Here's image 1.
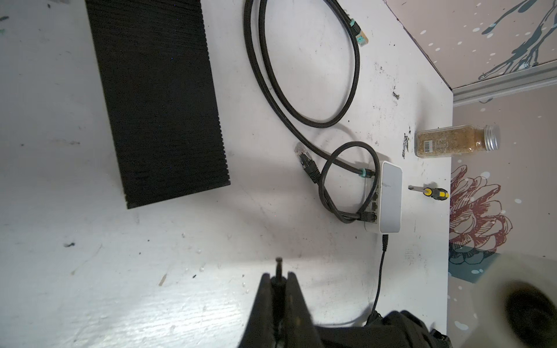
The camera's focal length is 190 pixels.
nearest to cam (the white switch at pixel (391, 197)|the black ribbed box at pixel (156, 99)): the black ribbed box
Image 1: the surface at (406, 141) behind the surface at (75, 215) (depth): 10.6 inches
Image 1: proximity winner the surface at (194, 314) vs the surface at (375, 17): the surface at (194, 314)
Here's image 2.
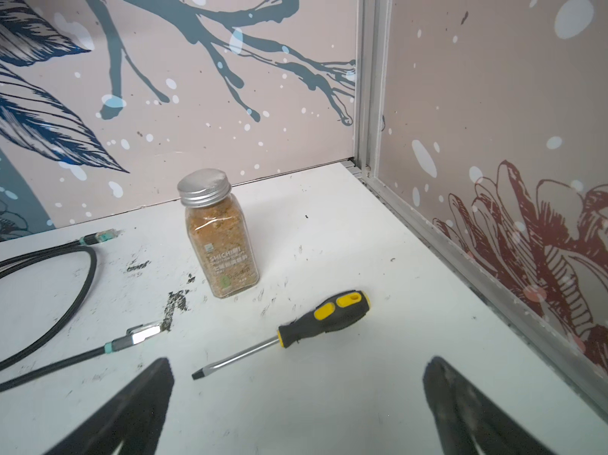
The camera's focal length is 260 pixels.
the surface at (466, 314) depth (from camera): 9.1 inches
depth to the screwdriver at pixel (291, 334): 8.4 inches
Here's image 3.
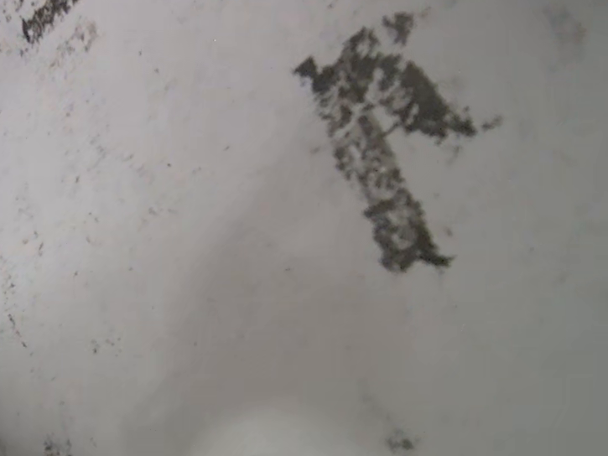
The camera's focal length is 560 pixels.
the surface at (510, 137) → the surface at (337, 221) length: 1.2 inches
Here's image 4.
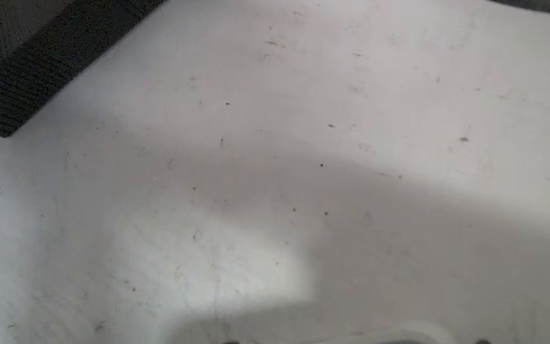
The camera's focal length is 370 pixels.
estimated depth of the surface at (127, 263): 6.4 inches
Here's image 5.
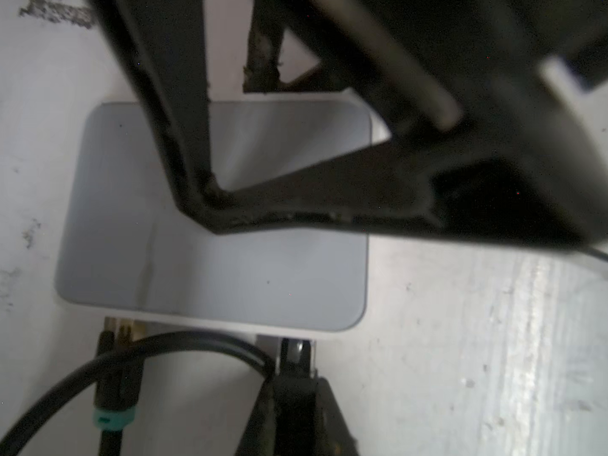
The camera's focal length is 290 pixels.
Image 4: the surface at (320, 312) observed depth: 4.7 inches
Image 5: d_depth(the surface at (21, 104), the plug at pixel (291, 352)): 1.7 inches
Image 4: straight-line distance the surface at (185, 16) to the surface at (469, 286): 6.3 inches
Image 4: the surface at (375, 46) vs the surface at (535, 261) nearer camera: the surface at (535, 261)
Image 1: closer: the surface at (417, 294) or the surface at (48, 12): the surface at (48, 12)
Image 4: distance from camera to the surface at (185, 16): 7.1 inches
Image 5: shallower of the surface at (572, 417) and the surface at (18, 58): the surface at (572, 417)
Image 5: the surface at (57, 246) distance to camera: 4.6 inches
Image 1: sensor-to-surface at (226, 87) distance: 7.1 inches
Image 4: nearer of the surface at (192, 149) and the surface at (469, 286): the surface at (469, 286)
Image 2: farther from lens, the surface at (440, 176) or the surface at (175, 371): the surface at (440, 176)
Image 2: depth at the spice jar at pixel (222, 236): 8.9 inches
